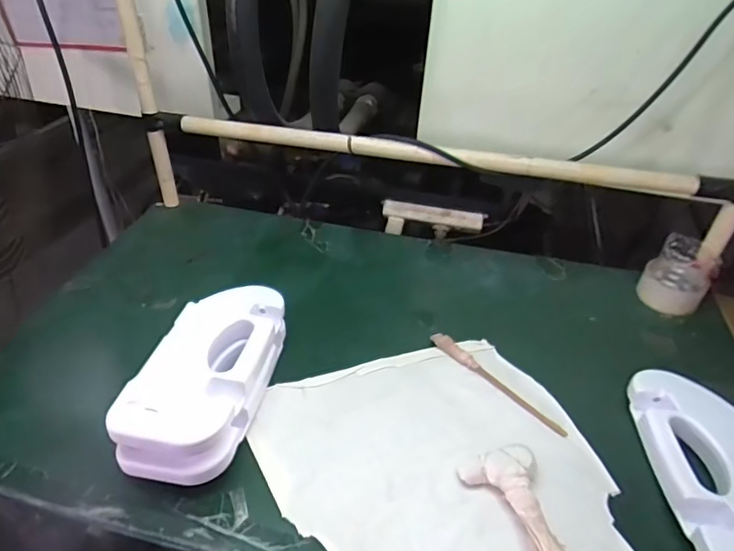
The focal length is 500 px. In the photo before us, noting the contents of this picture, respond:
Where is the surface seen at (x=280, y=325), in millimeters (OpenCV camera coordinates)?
(-116, 66, 658)

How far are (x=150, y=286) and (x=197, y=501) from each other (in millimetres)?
374

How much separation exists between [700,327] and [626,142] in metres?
0.296

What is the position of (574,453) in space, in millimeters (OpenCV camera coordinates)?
(235, 202, 574)

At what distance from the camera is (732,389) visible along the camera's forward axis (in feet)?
2.107

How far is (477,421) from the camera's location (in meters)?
0.596

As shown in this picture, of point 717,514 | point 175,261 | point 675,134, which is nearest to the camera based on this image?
point 717,514

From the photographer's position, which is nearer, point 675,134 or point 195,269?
point 195,269

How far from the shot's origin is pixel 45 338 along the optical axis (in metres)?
0.662

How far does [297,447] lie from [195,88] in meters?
0.715

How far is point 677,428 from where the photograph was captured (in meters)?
0.572

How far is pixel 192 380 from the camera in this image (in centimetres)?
52.1

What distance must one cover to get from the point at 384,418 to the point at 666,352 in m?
0.413

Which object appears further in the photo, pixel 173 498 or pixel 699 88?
pixel 699 88

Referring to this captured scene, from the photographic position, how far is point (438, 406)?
61.2 centimetres

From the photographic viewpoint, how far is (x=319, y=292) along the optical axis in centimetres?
78.1

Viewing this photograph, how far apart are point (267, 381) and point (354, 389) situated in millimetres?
110

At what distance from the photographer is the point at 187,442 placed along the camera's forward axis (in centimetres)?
48.1

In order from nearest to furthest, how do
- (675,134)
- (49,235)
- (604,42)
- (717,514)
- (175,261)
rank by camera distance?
(717,514)
(604,42)
(175,261)
(675,134)
(49,235)

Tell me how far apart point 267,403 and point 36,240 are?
73.0 cm

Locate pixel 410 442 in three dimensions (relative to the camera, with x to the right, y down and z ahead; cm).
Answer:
(4.9, 19.2, 57.3)

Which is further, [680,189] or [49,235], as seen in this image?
[49,235]

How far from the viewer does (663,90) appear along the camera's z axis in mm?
712
